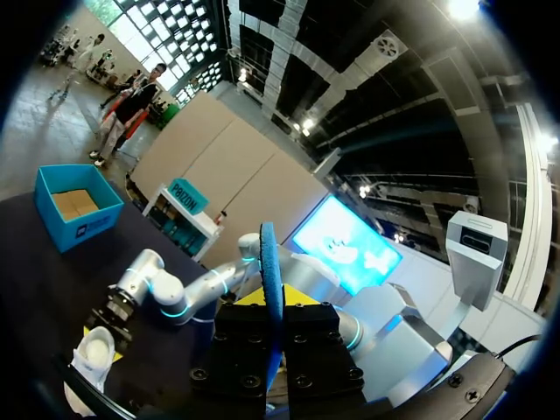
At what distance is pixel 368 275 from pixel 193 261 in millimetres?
1574

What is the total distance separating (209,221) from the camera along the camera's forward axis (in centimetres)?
192.7

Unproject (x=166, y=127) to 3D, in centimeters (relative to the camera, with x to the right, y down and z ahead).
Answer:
(-163.2, -127.0, 212.2)

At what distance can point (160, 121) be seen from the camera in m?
4.210

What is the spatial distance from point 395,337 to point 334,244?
1.584 meters

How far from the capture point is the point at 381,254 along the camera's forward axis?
1612mm

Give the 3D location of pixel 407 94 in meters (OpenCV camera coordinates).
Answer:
(2.673, -2.482, 2.531)

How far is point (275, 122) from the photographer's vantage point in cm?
713.1

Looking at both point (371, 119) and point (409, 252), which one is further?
point (371, 119)

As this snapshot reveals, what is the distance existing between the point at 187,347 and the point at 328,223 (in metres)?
1.711

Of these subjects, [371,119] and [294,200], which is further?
[371,119]

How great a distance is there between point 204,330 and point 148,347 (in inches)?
11.54

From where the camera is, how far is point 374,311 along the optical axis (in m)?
0.429

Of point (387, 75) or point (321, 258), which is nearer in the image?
point (321, 258)

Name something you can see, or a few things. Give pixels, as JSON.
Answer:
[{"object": "insole", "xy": [272, 280]}, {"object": "shoe", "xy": [92, 351]}]

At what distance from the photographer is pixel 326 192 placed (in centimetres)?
217.4

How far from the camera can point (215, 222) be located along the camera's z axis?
2005mm

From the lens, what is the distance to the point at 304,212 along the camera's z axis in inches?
86.30
